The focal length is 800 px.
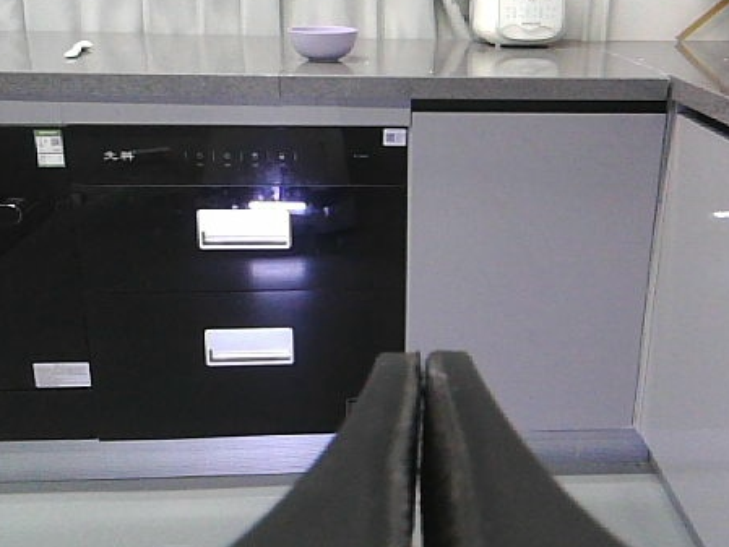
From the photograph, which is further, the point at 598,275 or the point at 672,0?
the point at 672,0

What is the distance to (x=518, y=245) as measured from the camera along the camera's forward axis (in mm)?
1512

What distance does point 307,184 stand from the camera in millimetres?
1403

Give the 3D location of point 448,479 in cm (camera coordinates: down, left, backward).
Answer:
(2.1, -0.9, -8.4)

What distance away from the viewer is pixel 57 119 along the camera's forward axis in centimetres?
137.1

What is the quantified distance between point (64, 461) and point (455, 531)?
171.4 centimetres

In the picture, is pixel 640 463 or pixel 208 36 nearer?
pixel 640 463

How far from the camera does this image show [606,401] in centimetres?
166.0

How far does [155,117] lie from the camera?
1366mm

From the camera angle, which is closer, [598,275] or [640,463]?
[598,275]

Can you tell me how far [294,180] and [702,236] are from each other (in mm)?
688

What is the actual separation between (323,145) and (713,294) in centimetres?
68.2

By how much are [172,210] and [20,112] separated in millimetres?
288

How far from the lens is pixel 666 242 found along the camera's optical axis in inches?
57.32

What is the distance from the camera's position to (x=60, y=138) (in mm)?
1384

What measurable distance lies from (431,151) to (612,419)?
28.19 inches

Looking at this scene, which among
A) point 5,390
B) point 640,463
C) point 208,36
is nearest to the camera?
point 5,390

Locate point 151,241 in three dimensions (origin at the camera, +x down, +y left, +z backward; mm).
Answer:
(-58, 369, -1453)

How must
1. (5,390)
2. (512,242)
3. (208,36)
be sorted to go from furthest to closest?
(208,36) > (5,390) > (512,242)

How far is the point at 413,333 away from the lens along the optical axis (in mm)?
1596

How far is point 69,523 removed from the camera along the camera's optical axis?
62.97 inches

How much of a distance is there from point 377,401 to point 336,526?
0.025 meters

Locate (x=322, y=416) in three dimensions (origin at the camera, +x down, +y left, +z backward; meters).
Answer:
(0.273, 0.079, -1.597)
